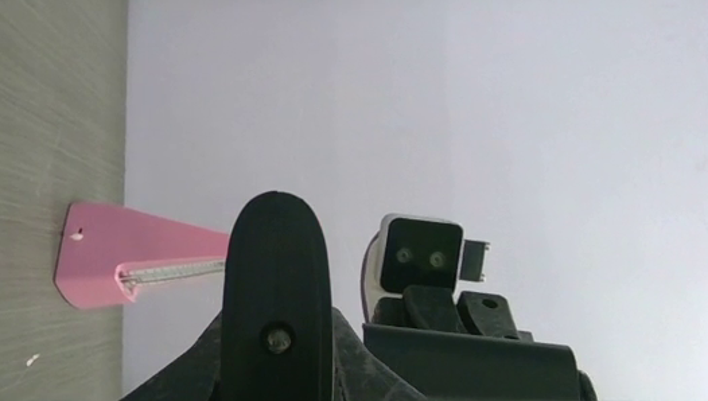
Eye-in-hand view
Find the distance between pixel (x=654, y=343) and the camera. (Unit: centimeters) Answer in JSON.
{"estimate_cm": 90.9}
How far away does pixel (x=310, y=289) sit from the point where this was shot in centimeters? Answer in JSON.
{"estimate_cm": 8.0}
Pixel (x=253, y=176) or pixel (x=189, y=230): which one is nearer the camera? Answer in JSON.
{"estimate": "pixel (x=189, y=230)"}
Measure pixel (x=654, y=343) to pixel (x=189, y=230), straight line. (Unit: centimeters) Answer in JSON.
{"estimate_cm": 71.2}
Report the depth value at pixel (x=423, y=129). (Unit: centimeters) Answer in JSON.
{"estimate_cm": 92.4}
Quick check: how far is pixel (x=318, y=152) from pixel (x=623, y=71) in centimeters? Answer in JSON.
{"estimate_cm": 49.1}
